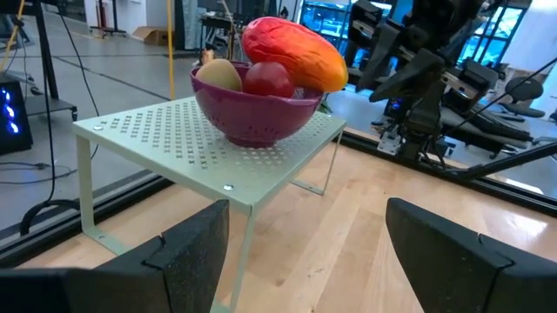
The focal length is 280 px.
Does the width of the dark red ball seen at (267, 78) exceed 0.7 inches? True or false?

True.

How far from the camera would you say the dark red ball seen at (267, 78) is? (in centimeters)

Approx. 25.7 centimeters.

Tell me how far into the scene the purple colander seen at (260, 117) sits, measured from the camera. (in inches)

Approx. 10.3 inches.

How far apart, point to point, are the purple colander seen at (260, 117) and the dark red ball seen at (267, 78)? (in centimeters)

Approx. 3.6 centimeters.

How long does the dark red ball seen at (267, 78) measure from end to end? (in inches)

Approx. 1.7 inches.

